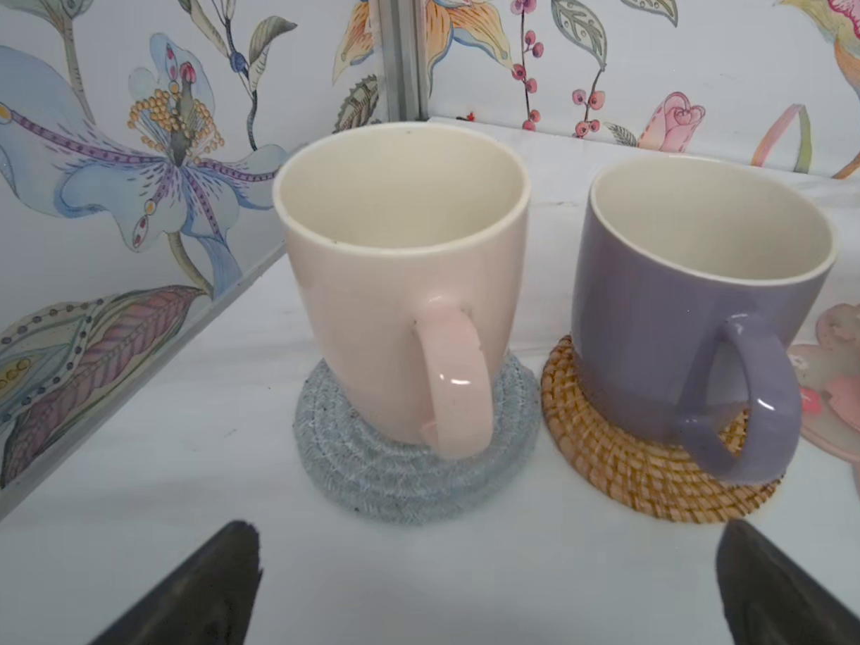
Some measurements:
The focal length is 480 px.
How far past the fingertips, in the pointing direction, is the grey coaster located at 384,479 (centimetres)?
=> 7.8 cm.
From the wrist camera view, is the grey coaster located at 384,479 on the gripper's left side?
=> Yes.
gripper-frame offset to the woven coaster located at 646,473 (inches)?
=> Right: 2.6 in / down: 2.5 in / forward: 3.1 in.
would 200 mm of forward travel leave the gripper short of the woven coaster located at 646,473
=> No.
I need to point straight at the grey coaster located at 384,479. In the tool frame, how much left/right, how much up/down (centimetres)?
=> Left: 4.0 cm / down: 6.6 cm.
